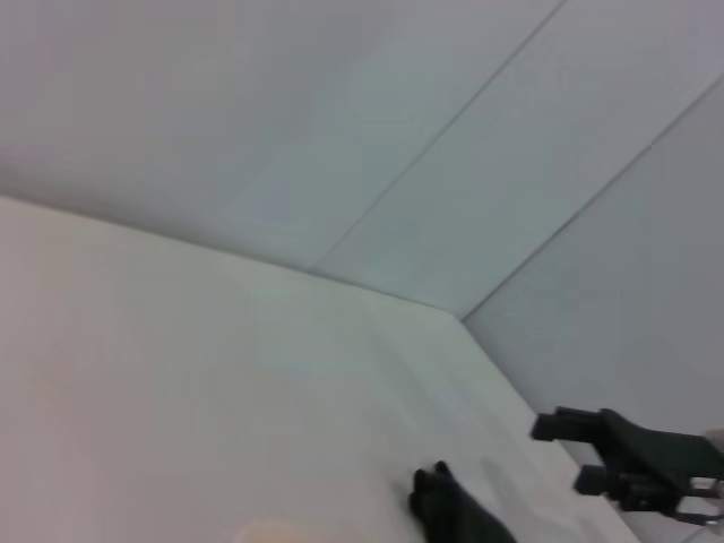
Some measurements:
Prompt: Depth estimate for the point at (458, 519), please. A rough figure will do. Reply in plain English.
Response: Somewhere near 47 centimeters.

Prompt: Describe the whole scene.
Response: A mostly bare, pale surface meets light grey panelled walls, and the view is tilted. Black gripper parts reach in from the right, and another dark shape pokes up from the bottom edge. A blurry pale orange patch is just visible at the bottom.

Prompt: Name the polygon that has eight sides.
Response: an octagon

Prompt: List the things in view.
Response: pale surface, grey wall panels, black gripper, dark shape, pale orange blur

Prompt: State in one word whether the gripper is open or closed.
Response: open

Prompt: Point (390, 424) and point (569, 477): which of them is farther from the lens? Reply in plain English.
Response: That would be point (569, 477).

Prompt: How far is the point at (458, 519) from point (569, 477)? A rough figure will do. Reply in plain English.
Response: ~41 centimeters

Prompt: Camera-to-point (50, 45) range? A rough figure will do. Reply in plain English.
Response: 39 centimeters.

